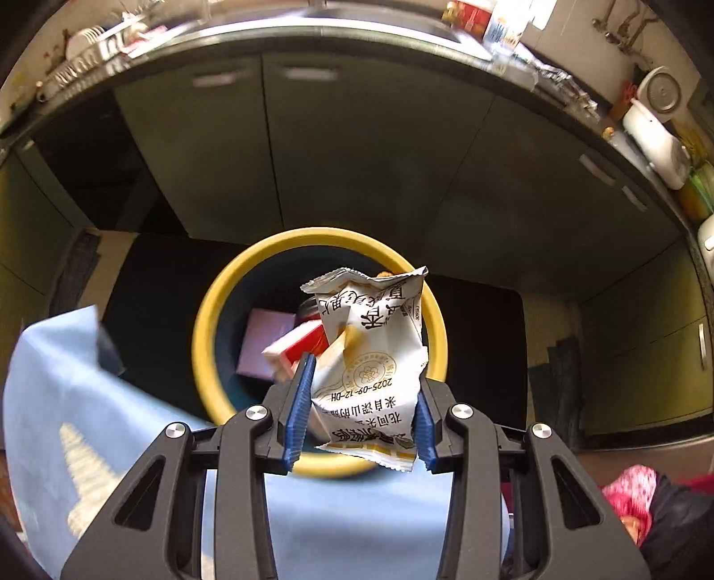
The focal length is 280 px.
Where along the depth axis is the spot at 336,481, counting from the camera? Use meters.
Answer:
0.18
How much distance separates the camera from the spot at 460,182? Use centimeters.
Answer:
54
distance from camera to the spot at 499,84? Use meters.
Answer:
0.31
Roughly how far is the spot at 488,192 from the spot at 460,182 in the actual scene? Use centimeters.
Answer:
8
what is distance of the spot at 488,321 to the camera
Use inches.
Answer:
37
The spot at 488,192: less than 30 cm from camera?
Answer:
no
